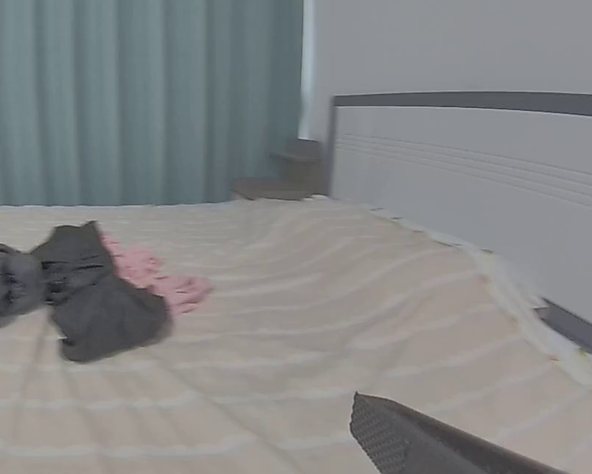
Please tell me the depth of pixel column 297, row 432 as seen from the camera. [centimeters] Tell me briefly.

Relative to the camera, pixel column 297, row 432 sits at a depth of 43.6 centimeters.

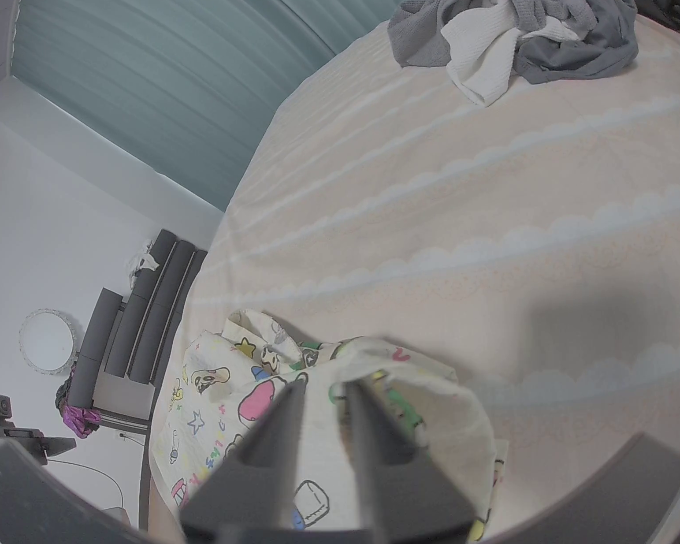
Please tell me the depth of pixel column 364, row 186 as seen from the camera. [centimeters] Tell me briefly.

Relative to the camera, pixel column 364, row 186 sits at a depth of 22.7 centimeters.

